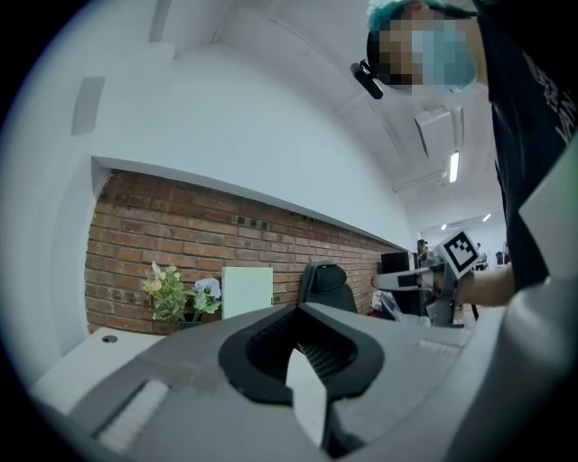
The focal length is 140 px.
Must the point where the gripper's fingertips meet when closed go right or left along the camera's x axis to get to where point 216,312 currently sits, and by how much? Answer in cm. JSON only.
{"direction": "left", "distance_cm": 33.2}

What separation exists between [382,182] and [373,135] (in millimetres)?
823

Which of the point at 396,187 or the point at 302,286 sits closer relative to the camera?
the point at 302,286

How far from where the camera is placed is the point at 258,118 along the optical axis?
2.157 feet

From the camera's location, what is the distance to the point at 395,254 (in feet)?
4.58

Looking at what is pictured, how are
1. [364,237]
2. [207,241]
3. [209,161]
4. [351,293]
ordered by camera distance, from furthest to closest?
[364,237] → [351,293] → [207,241] → [209,161]

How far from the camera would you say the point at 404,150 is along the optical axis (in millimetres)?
1965

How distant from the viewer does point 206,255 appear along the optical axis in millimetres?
539

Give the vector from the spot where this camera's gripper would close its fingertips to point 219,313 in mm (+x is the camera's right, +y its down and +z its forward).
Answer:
(-322, 290, 382)

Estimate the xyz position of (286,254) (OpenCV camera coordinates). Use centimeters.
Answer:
(-3.5, 12.7, 79.8)

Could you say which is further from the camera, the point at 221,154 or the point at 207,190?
the point at 207,190

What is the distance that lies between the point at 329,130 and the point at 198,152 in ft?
4.25

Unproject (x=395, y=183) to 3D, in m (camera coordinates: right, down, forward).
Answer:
(2.502, -1.223, 2.765)

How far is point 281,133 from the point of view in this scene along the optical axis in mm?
749

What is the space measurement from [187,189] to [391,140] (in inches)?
114.39

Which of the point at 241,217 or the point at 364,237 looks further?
the point at 364,237

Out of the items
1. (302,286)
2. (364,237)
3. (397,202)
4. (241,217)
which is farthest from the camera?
(397,202)

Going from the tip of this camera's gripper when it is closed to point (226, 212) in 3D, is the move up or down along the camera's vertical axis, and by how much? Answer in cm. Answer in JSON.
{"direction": "up", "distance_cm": 15.7}

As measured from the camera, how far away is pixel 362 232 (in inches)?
49.42

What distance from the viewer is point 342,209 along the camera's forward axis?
1.00 metres

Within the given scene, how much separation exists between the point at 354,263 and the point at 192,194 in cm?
136.1

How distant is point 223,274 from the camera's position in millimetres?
501

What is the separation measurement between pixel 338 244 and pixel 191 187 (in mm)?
1094

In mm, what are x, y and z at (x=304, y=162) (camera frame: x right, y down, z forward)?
(79, -462, 828)

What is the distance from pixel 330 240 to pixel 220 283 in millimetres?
840

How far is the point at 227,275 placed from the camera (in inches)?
19.43

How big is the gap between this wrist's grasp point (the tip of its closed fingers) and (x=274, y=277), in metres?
0.65
